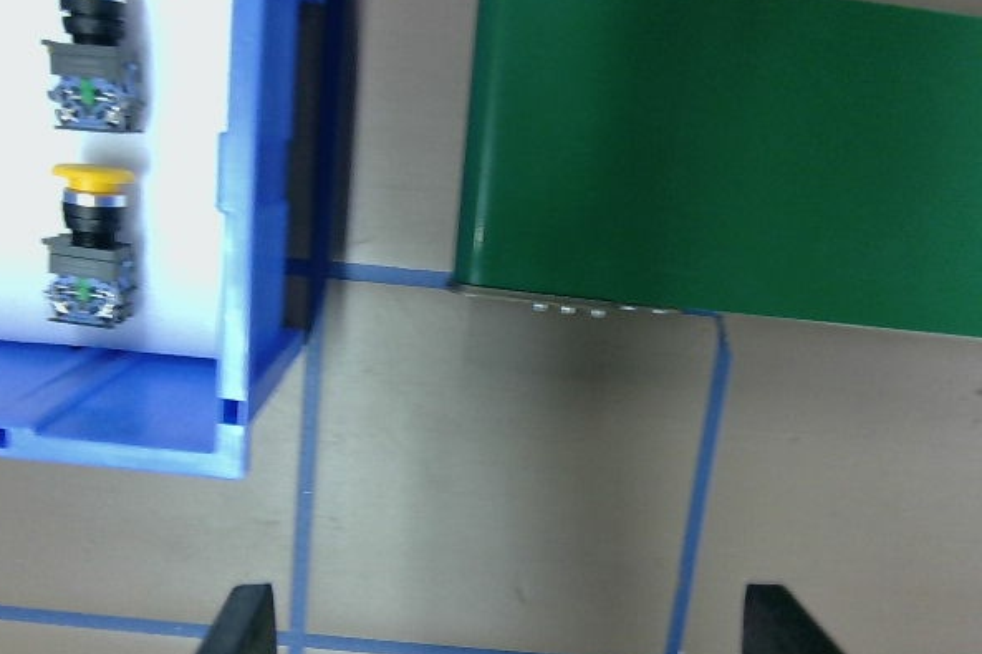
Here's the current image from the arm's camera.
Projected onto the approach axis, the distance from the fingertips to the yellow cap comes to 22.3 cm.
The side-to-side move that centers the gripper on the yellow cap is 19.2 cm to the left.
